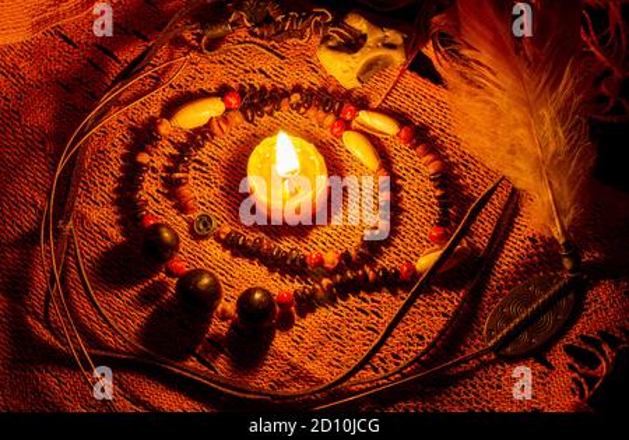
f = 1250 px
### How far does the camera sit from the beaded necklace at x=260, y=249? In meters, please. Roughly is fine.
About 0.59 m.

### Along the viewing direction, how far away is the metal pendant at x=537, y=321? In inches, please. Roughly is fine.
About 22 in.

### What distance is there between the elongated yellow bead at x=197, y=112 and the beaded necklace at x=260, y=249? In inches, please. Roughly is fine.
About 3 in.

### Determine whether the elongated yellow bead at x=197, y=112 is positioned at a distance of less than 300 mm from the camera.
No.

